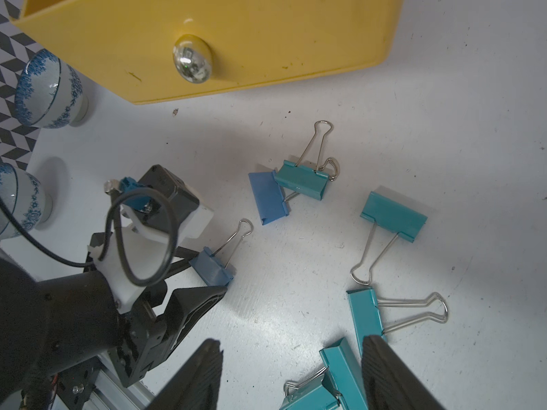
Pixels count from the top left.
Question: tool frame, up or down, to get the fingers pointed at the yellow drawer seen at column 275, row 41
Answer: up

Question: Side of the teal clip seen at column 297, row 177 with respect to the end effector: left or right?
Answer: right

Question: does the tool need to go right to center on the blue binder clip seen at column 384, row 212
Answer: yes

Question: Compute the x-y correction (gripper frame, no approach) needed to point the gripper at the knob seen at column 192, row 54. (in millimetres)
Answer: left: 48 millimetres and up: 103 millimetres

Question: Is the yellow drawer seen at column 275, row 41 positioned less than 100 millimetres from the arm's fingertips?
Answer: no

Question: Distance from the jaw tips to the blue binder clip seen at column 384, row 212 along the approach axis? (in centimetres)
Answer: 12.2 centimetres

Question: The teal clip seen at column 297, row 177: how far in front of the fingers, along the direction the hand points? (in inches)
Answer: 6.2 inches

